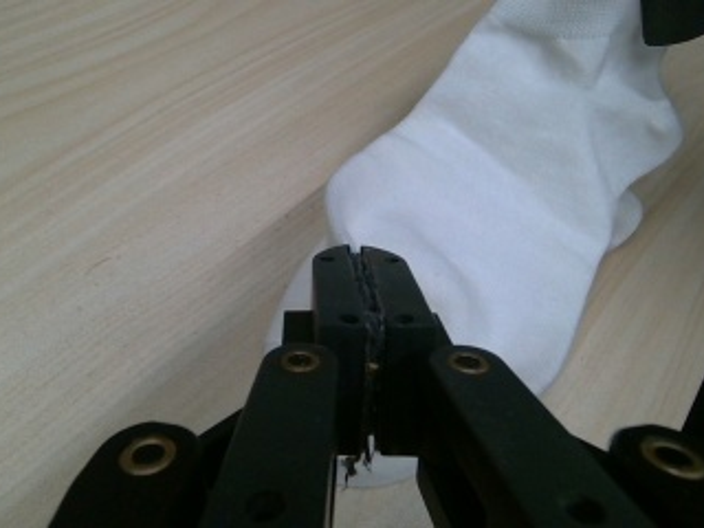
<question>Between point <82, 300> and point <320, 386>, which is nearer the lens?</question>
<answer>Point <320, 386>.</answer>
<question>Can you tell me which is farther away, point <243, 126> or point <397, 397>?</question>
<answer>Point <243, 126>.</answer>
<question>Point <243, 126> from point <7, 135>, distance, in cm?</question>
<answer>8.6 centimeters.</answer>
